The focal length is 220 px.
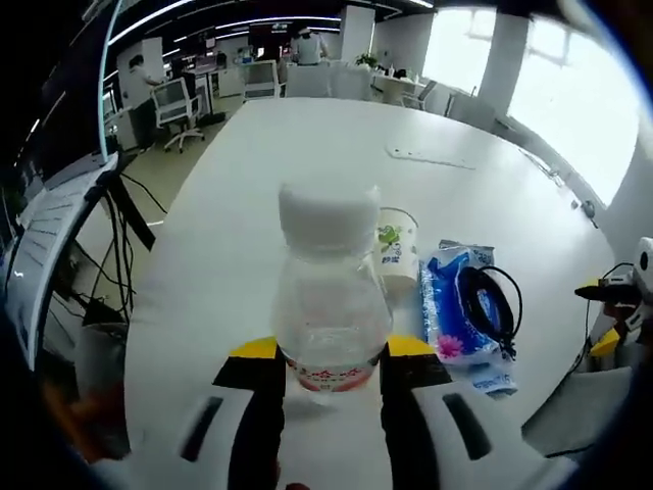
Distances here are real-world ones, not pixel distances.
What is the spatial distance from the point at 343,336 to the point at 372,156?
0.448 metres

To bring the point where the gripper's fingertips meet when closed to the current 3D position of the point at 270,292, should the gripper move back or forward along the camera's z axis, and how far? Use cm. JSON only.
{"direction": "forward", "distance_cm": 9.9}

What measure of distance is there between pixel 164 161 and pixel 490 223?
2.911m

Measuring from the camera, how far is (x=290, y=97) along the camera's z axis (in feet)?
2.630

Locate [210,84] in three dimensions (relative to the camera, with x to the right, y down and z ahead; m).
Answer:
(-1.995, -2.592, 2.358)

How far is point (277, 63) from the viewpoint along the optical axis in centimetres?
169.6

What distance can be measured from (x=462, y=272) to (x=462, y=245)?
0.064 meters

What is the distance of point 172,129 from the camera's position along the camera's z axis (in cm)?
210.3

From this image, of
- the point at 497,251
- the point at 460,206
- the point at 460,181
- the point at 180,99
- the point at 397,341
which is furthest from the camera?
the point at 180,99

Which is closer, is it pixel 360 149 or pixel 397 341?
pixel 397 341

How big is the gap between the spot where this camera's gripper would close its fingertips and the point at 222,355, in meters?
0.130

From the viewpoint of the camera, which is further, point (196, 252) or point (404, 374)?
point (196, 252)

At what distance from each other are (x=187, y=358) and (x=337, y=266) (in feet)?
0.689

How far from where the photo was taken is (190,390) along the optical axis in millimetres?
138

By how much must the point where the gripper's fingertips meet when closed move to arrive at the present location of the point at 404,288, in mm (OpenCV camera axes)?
(76, -4, 85)

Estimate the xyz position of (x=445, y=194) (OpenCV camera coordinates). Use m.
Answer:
(0.227, -0.099, 0.386)

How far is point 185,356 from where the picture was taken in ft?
0.525

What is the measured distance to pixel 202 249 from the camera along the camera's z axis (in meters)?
0.249

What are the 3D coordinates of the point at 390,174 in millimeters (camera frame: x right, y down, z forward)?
(115, -139, 406)

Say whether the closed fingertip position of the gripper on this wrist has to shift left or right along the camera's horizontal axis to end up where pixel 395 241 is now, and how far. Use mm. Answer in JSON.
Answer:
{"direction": "right", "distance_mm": 65}

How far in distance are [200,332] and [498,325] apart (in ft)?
1.137

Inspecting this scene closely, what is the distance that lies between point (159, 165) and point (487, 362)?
2.924 meters

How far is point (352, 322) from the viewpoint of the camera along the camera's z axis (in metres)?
0.070

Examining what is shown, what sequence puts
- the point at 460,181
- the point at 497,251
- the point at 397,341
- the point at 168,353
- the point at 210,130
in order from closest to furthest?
the point at 397,341, the point at 168,353, the point at 497,251, the point at 460,181, the point at 210,130

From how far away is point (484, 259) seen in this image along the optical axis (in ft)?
0.842

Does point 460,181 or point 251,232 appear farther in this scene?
point 460,181

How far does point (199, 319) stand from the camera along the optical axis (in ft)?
0.624
